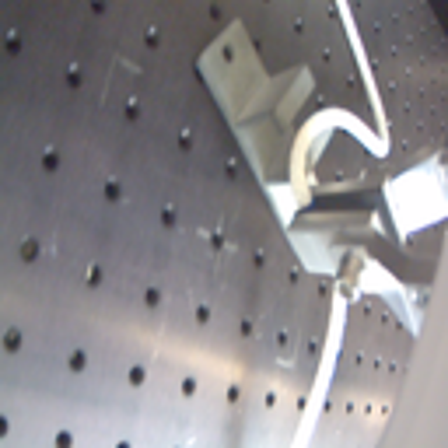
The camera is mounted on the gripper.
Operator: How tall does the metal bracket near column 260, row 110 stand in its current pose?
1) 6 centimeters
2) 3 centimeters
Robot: 2)
